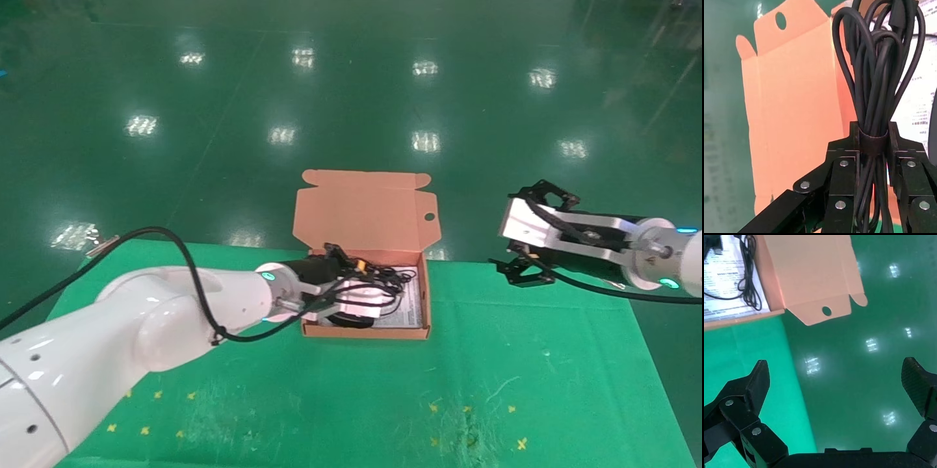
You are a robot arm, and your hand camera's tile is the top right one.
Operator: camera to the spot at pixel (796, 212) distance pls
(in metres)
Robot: 0.099 metres.
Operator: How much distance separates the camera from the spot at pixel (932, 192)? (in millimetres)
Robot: 97 millimetres.
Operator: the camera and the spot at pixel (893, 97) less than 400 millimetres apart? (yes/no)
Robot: Yes.
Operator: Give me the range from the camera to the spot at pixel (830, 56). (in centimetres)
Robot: 35.1 centimetres.
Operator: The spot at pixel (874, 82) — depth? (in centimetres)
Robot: 13.7 centimetres.
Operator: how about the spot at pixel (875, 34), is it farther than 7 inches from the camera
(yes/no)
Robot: No.
